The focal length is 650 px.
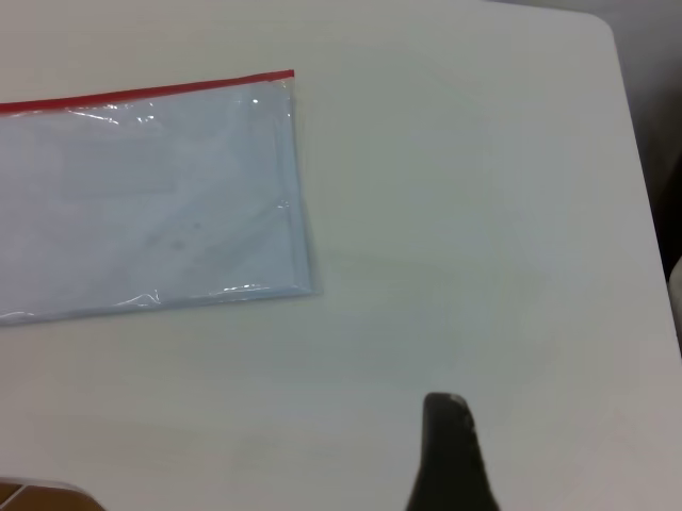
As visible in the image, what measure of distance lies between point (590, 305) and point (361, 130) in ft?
0.84

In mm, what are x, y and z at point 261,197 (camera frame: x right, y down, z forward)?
(-65, -56, 568)

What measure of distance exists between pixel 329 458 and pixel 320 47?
1.362 feet

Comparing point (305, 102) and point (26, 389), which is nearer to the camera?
point (26, 389)

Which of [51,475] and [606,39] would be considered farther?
[606,39]

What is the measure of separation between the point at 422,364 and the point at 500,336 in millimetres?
67

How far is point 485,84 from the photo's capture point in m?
0.65

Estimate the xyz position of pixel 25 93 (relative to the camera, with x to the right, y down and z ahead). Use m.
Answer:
(-0.292, -0.158, 0.615)

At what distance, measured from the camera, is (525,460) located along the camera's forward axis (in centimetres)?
46.2

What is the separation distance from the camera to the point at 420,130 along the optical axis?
0.61m

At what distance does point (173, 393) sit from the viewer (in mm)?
476

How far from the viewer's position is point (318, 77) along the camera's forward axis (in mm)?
645

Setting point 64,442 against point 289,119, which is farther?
point 289,119

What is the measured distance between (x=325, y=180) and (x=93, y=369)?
0.817ft

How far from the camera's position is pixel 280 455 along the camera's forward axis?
45.6 centimetres

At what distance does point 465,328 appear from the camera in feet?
1.68

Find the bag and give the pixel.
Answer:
[150, 203]

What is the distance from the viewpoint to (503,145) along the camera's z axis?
2.003 ft
